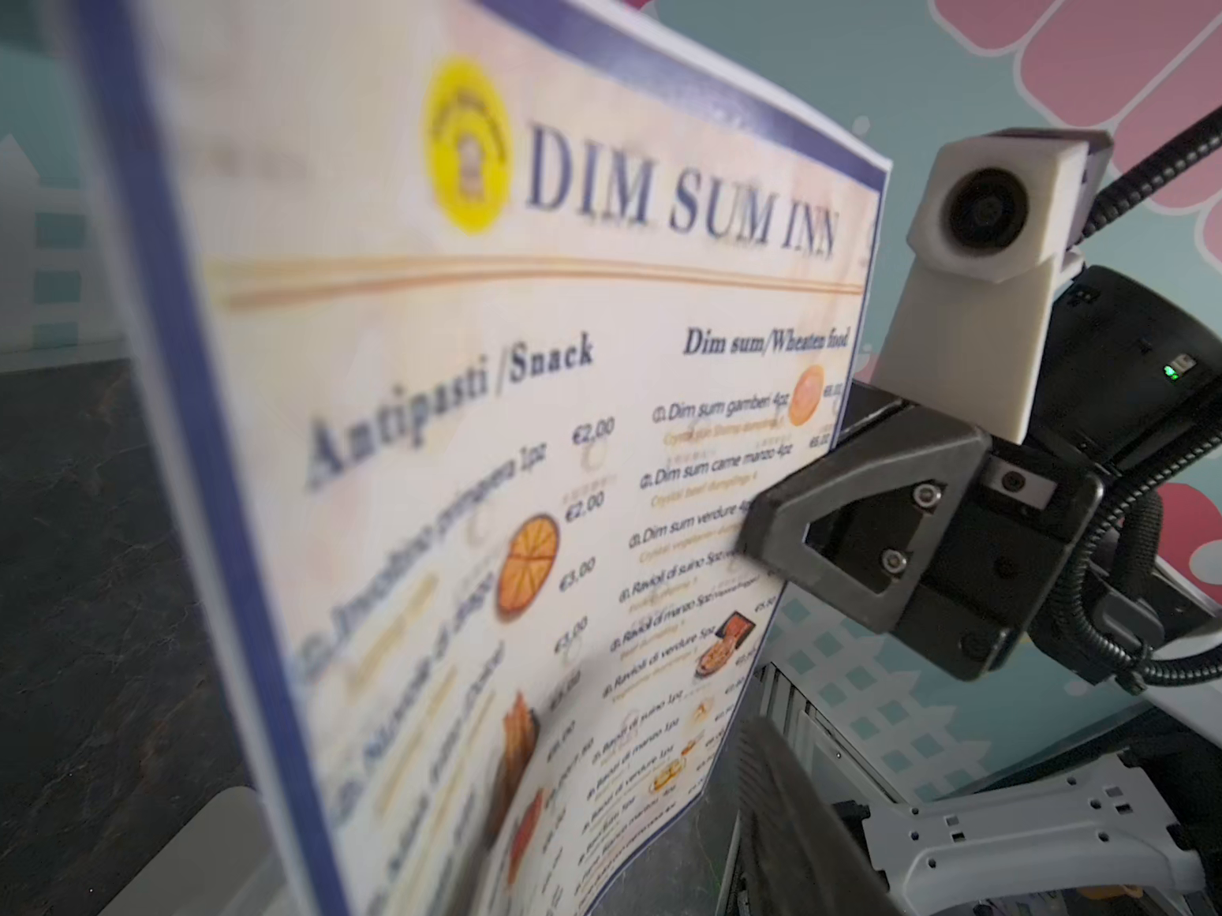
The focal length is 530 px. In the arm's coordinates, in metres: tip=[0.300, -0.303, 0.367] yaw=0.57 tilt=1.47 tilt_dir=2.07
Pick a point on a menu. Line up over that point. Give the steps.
Menu: pixel (491, 248)
Going straight down, the gripper lands at: (551, 813)
Gap right in the image ≈ -0.056 m
Gap up in the image ≈ 0.003 m
Image right, in the arm's axes = (cos(yaw), sin(yaw)) = (cos(0.57), sin(0.57)) = (0.842, 0.540)
Image up, in the arm's axes = (-sin(yaw), cos(yaw)) = (-0.540, 0.842)
Move = gap right × image right + gap up × image up = -0.056 × (0.842, 0.540) + 0.003 × (-0.540, 0.842) = (-0.049, -0.028) m
New position = tip + move = (0.300, -0.303) + (-0.049, -0.028) = (0.251, -0.331) m
Length of the move = √((-0.049)² + (-0.028)²) = 0.056 m
Lined up already (within 0.02 m)? 0.056 ≥ 0.02, so no
